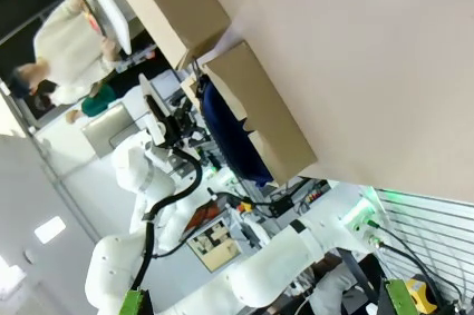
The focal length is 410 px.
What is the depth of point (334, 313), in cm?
274.8
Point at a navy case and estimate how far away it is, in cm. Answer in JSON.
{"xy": [224, 130], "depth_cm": 68.4}
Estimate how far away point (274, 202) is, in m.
2.40
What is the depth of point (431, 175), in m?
0.41
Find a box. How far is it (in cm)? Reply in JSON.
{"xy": [263, 112], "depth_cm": 65.4}
